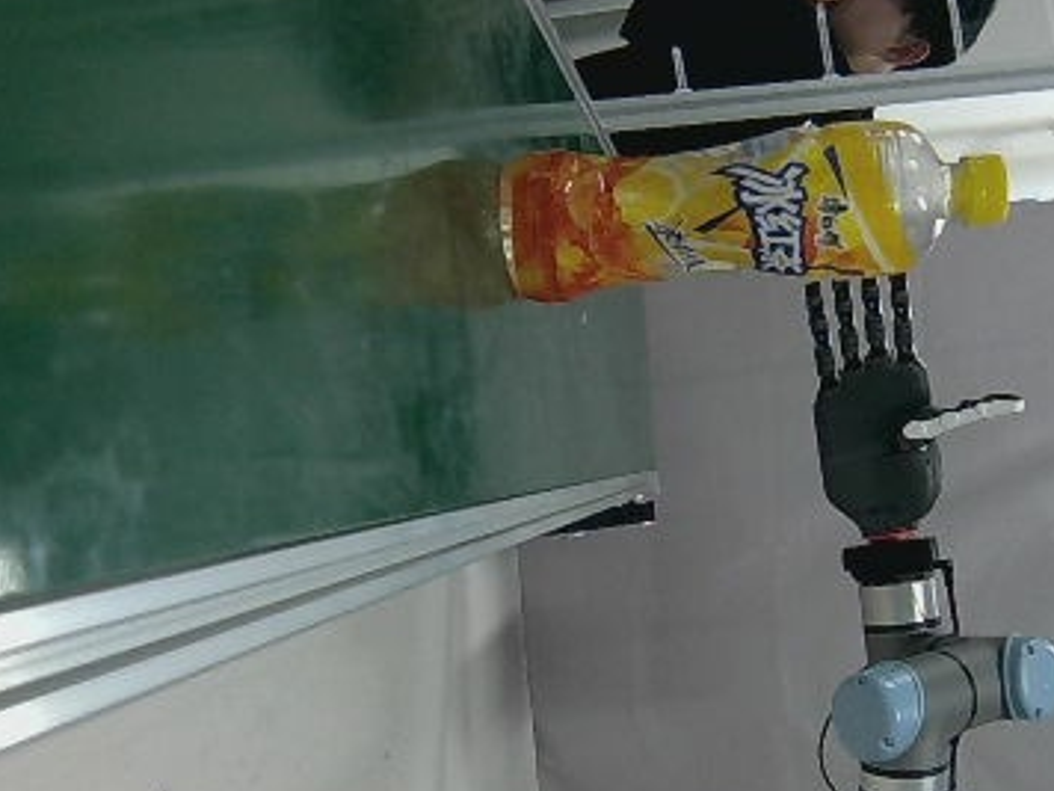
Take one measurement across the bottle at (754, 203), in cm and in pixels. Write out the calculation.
True size ≈ 5.7 cm
Opposite edges: (750, 141), (760, 271)
Apparent size = √((760 - 750)² + (271 - 141)²) = 130 px
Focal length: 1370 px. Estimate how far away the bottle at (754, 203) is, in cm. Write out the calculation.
Depth = focal length · true size / apparent size = 1370 · 5.7 / 130 = 60.1 cm
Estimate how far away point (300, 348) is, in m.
0.30
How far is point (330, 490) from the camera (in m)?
0.32
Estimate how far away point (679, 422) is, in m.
1.59
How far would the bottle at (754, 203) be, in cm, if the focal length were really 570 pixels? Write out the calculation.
Depth = focal length · true size / apparent size = 570 · 5.7 / 130 = 25.0 cm
